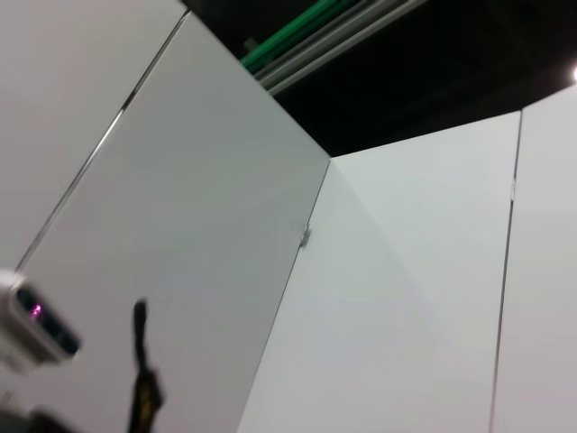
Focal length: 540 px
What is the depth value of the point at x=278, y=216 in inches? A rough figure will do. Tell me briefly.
Measured from the camera, the point at x=278, y=216 is 38 in away.
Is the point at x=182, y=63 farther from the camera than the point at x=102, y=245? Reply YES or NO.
YES
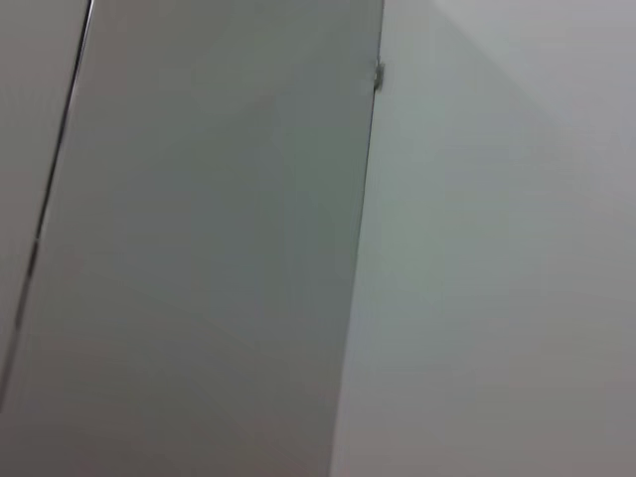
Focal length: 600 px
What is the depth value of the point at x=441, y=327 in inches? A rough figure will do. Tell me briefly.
Measured from the camera, the point at x=441, y=327 is 27 in away.
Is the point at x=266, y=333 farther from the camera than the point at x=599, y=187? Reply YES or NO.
YES
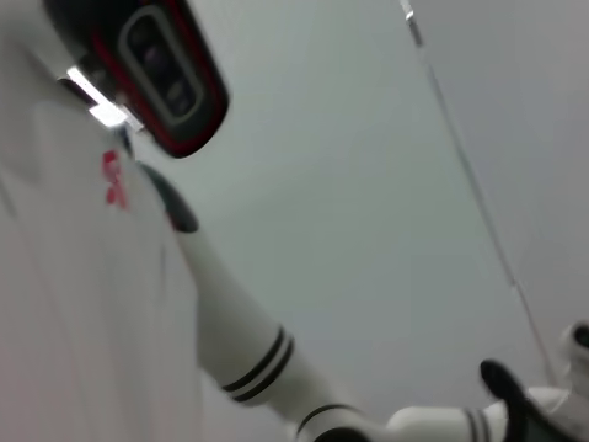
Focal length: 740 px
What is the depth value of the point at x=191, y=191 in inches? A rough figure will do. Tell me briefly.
Measured from the camera, the point at x=191, y=191 is 34 in away.
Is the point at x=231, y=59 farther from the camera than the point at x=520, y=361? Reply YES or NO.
YES
